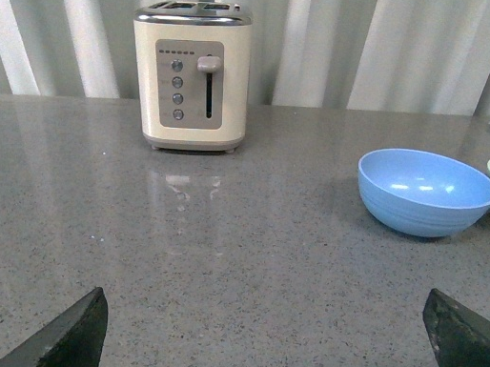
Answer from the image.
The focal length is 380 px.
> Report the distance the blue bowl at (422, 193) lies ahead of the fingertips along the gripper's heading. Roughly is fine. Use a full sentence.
Along where the gripper points, the separation between its tips and the blue bowl is 31 centimeters.
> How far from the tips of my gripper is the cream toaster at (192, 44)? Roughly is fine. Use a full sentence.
The distance separating the cream toaster from the fingertips is 43 centimeters.
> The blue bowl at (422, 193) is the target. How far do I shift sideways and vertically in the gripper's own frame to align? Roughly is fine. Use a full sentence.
The in-plane displacement from the gripper axis to the blue bowl at (422, 193) amounts to 22 centimeters to the right and 12 centimeters down.
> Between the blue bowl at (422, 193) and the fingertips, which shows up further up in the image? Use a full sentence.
In the image, the blue bowl at (422, 193) appears further up.
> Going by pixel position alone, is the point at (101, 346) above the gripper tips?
No.
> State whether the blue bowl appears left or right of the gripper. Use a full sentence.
With the gripper as reference, the blue bowl sits to the right.
